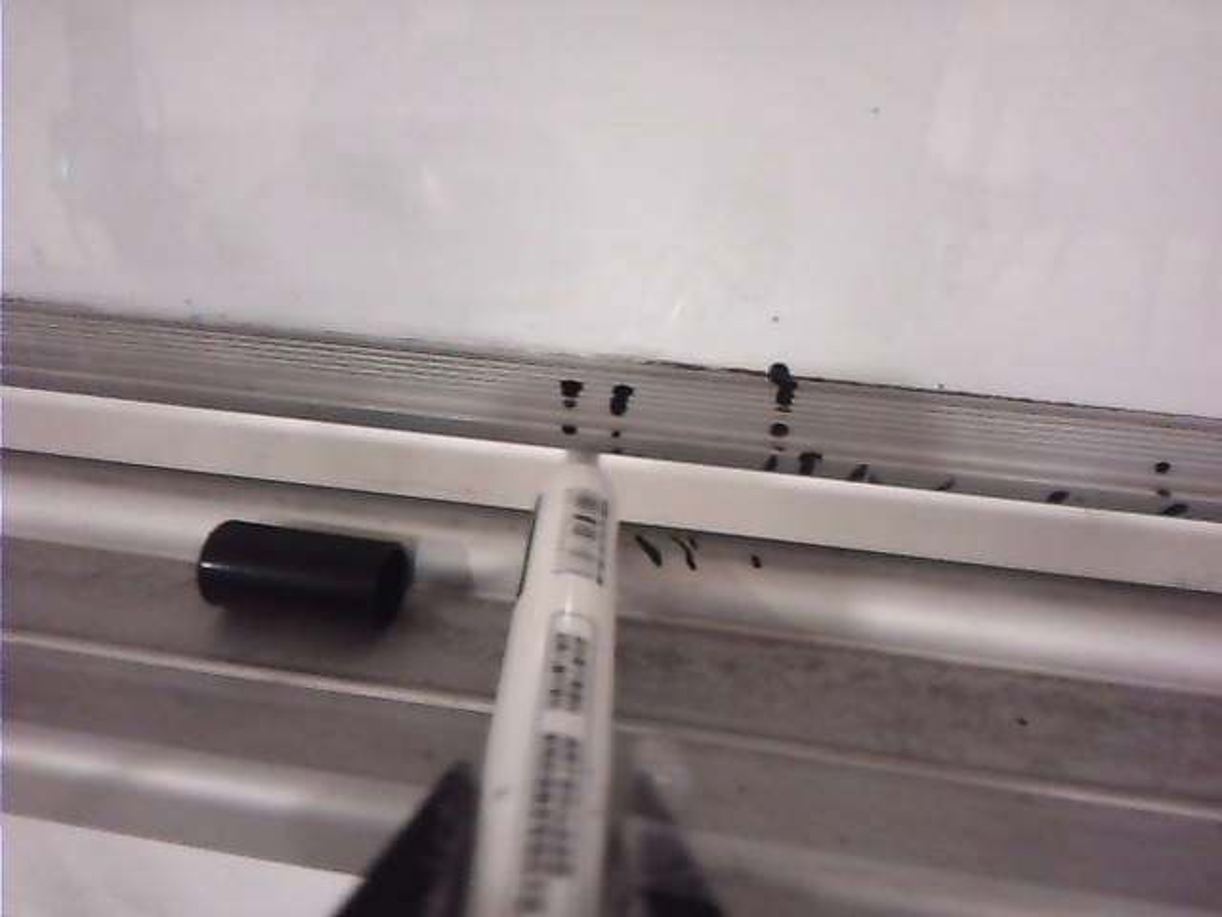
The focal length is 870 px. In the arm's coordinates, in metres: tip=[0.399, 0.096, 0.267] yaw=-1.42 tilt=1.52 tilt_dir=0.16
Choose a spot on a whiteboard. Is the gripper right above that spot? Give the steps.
Whiteboard: pixel (611, 172)
Where the gripper would land: (549, 807)
Gap right in the picture ≈ 0.013 m
Gap up in the picture ≈ 0.059 m
Picture right, in the arm's axes = (cos(yaw), sin(yaw)) = (cos(-1.42), sin(-1.42)) = (0.150, -0.989)
Picture up, in the arm's axes = (-sin(yaw), cos(yaw)) = (0.989, 0.150)
Move = gap right * picture right + gap up * picture up = 0.013 * (0.150, -0.989) + 0.059 * (0.989, 0.150) = (0.060, -0.004) m
New position = tip + move = (0.399, 0.096) + (0.060, -0.004) = (0.459, 0.092) m
Length of the move = sqrt(0.060^2 + (-0.004)^2) = 0.060 m
Lined up (within 0.02 m)? 0.060 >= 0.02, so no
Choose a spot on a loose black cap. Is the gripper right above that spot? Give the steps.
Loose black cap: pixel (308, 570)
Where the gripper would land: (549, 807)
Gap right in the picture ≈ -0.043 m
Gap up in the picture ≈ 0.043 m
Picture right, in the arm's axes = (cos(yaw), sin(yaw)) = (cos(-1.42), sin(-1.42)) = (0.150, -0.989)
Picture up, in the arm's axes = (-sin(yaw), cos(yaw)) = (0.989, 0.150)
Move = gap right * picture right + gap up * picture up = -0.043 * (0.150, -0.989) + 0.043 * (0.989, 0.150) = (0.036, 0.049) m
New position = tip + move = (0.399, 0.096) + (0.036, 0.049) = (0.435, 0.145) m
Length of the move = sqrt(0.036^2 + 0.049^2) = 0.061 m
Lined up (within 0.02 m)? 0.061 >= 0.02, so no
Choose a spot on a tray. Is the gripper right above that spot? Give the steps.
Tray: pixel (955, 633)
Where the gripper would land: (549, 807)
Gap right in the picture ≈ 0.064 m
Gap up in the picture ≈ 0.038 m
Picture right, in the arm's axes = (cos(yaw), sin(yaw)) = (cos(-1.42), sin(-1.42)) = (0.150, -0.989)
Picture up, in the arm's axes = (-sin(yaw), cos(yaw)) = (0.989, 0.150)
Move = gap right * picture right + gap up * picture up = 0.064 * (0.150, -0.989) + 0.038 * (0.989, 0.150) = (0.047, -0.058) m
New position = tip + move = (0.399, 0.096) + (0.047, -0.058) = (0.446, 0.038) m
Length of the move = sqrt(0.047^2 + (-0.058)^2) = 0.075 m
Lined up (within 0.02 m)? 0.075 >= 0.02, so no
